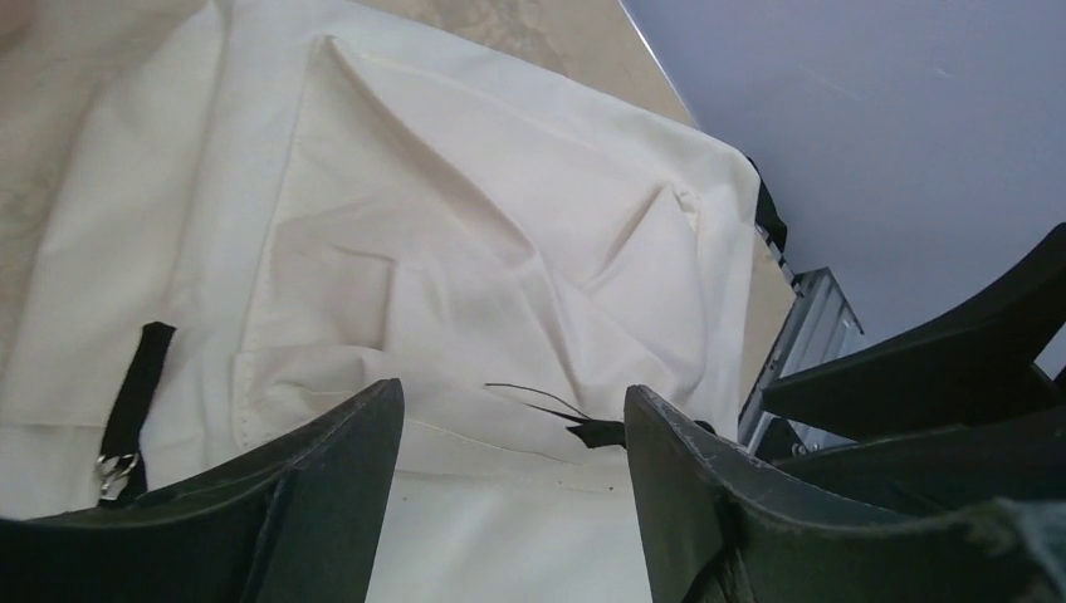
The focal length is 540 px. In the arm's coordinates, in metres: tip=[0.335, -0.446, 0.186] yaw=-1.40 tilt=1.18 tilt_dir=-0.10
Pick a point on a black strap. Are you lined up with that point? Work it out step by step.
Black strap: pixel (120, 465)
Going straight down, the gripper lands at: (429, 405)
Gap right in the picture ~ -0.088 m
Gap up in the picture ~ -0.021 m
Picture right, in the arm's axes = (cos(yaw), sin(yaw)) = (cos(-1.40), sin(-1.40)) = (0.170, -0.985)
Picture up, in the arm's axes = (-sin(yaw), cos(yaw)) = (0.985, 0.170)
Move = gap right * picture right + gap up * picture up = -0.088 * (0.170, -0.985) + (-0.021) * (0.985, 0.170) = (-0.036, 0.083) m
Goal = tip + move = (0.335, -0.446) + (-0.036, 0.083) = (0.299, -0.363) m
Length of the move = sqrt((-0.036)**2 + 0.083**2) = 0.090 m
Lined up (within 0.02 m)? 0.090 >= 0.02, so no
